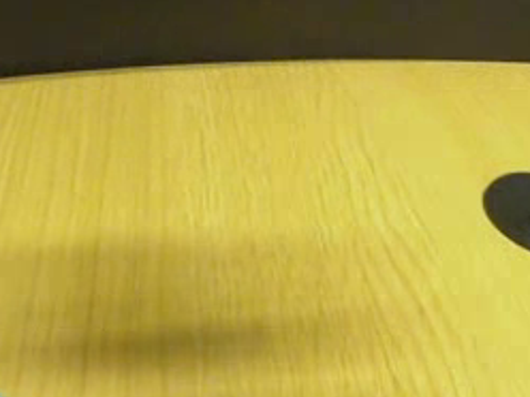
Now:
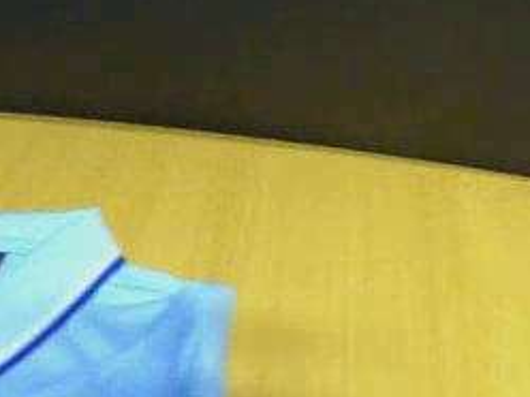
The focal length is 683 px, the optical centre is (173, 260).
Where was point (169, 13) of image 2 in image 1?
out of view
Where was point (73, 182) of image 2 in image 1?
out of view
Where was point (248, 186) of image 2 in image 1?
out of view
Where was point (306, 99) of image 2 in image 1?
out of view
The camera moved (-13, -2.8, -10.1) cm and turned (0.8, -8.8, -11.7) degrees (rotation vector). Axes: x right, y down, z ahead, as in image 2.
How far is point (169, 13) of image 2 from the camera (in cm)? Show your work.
Same point in image 1: out of view, so can't triangulate
Depth ≈ 36.5 cm
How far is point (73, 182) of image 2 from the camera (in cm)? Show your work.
Same point in image 1: out of view, so can't triangulate
Depth ≈ 42.3 cm
